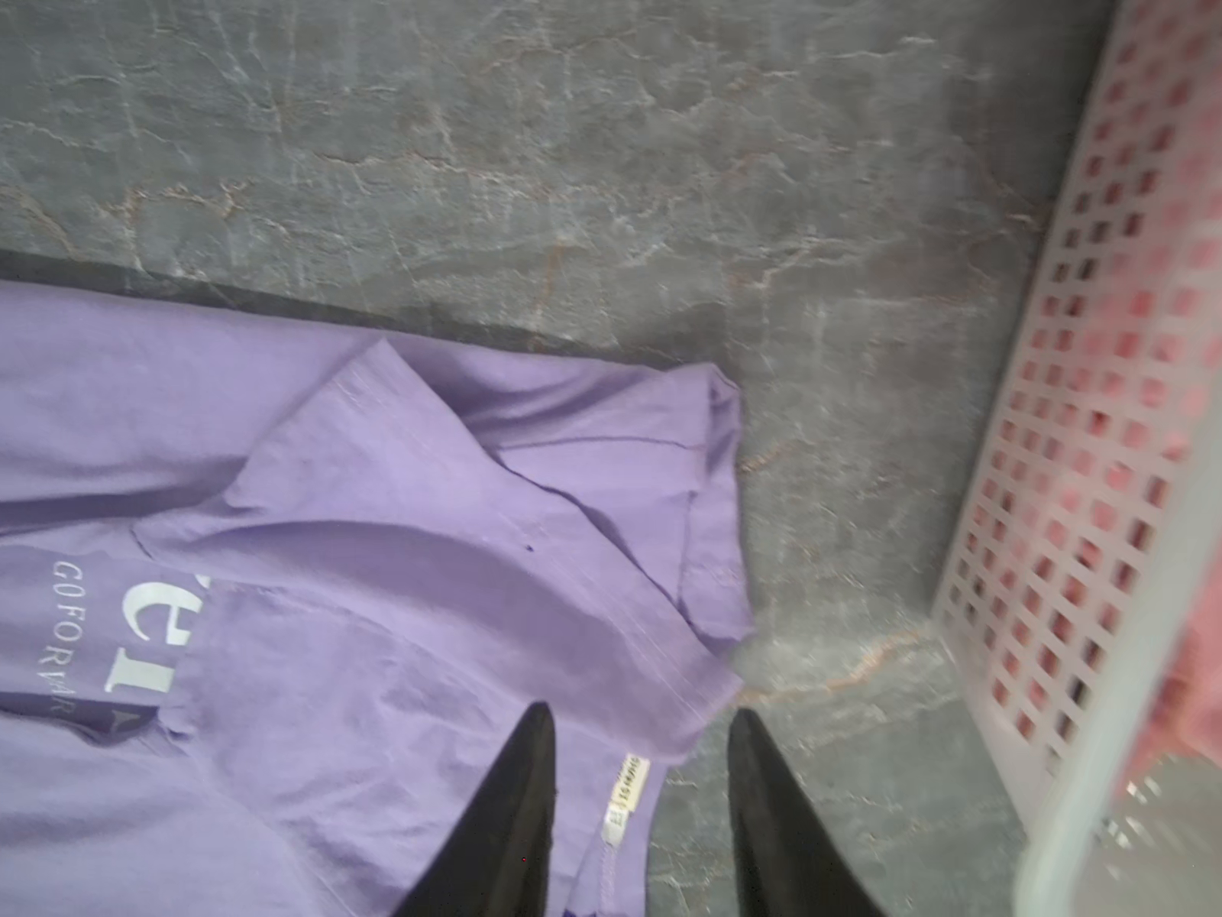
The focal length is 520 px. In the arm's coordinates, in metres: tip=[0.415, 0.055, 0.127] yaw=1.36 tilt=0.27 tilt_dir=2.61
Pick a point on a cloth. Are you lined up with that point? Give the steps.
Cloth: pixel (260, 549)
Going straight down, the gripper lands at: (615, 522)
Offset right in the image ~ -0.125 m
Offset up in the image ~ -0.001 m
Image right, in the arm's axes = (cos(yaw), sin(yaw)) = (cos(1.36), sin(1.36)) = (0.209, 0.978)
Image up, in the arm's axes = (-sin(yaw), cos(yaw)) = (-0.978, 0.209)
Move = offset right * image right + offset up * image up = -0.125 * (0.209, 0.978) + (-0.001) * (-0.978, 0.209) = (-0.025, -0.122) m
Goal = tip + move = (0.415, 0.055) + (-0.025, -0.122) = (0.390, -0.067) m
Distance to move = sqrt((-0.025)**2 + (-0.122)**2) = 0.125 m
Lined up (within 0.02 m)? 0.125 >= 0.02, so no
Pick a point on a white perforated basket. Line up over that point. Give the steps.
White perforated basket: pixel (1197, 237)
Going straight down, the gripper lands at: (615, 522)
Offset right in the image ~ 0.136 m
Offset up in the image ~ 0.089 m
Image right, in the arm's axes = (cos(yaw), sin(yaw)) = (cos(1.36), sin(1.36)) = (0.209, 0.978)
Image up, in the arm's axes = (-sin(yaw), cos(yaw)) = (-0.978, 0.209)
Move = offset right * image right + offset up * image up = 0.136 * (0.209, 0.978) + 0.089 * (-0.978, 0.209) = (-0.059, 0.152) m
Goal = tip + move = (0.415, 0.055) + (-0.059, 0.152) = (0.356, 0.207) m
Distance to move = sqrt((-0.059)**2 + 0.152**2) = 0.163 m
Already lined up (within 0.02 m)? 0.163 >= 0.02, so no
